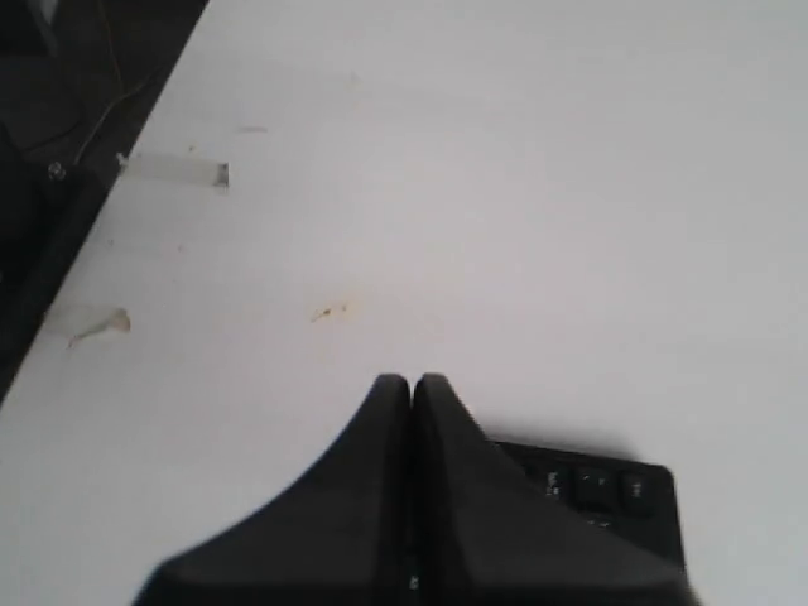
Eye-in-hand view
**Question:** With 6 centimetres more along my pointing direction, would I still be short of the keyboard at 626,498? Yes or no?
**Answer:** Yes.

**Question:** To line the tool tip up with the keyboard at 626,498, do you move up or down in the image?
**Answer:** Down.

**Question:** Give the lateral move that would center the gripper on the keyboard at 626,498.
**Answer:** 9.8 centimetres to the right.

